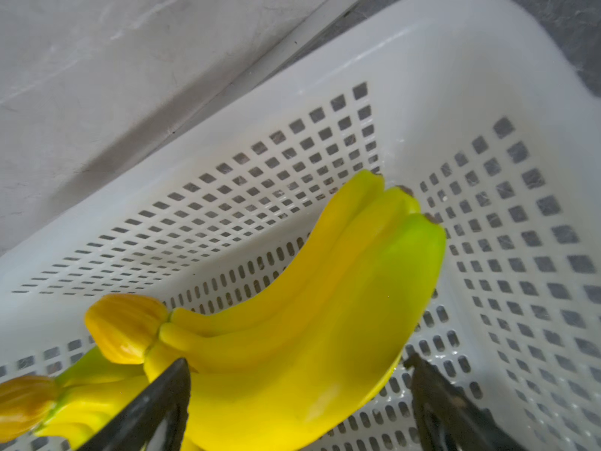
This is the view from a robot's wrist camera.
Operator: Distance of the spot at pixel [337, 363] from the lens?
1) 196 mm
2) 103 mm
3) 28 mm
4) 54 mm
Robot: 2
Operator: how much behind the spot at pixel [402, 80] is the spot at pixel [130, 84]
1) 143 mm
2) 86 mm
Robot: 2
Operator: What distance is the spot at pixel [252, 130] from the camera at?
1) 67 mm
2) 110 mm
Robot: 2
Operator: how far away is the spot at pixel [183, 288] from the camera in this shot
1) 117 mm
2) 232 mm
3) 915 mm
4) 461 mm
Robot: 2
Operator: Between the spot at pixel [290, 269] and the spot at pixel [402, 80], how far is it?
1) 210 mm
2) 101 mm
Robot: 2
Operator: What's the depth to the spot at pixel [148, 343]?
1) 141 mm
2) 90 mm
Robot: 1
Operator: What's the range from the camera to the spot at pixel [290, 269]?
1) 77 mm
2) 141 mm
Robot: 2
